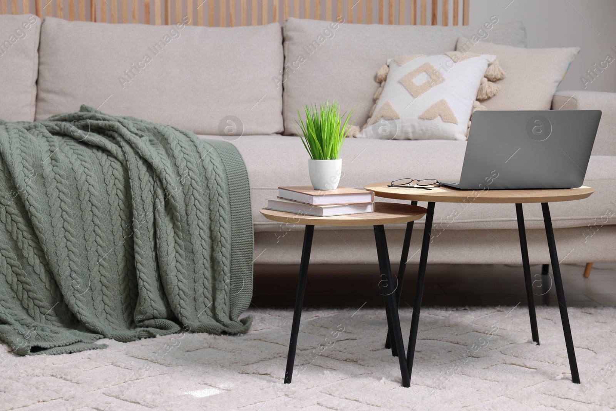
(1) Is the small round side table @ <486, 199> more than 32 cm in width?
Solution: Yes.
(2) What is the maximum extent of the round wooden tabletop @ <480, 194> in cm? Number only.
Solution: 47
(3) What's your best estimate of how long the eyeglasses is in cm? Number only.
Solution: 13
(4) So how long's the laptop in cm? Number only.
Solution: 34
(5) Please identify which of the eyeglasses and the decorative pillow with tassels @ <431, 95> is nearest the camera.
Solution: eyeglasses
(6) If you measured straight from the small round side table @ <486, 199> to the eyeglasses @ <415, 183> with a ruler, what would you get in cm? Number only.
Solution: 33
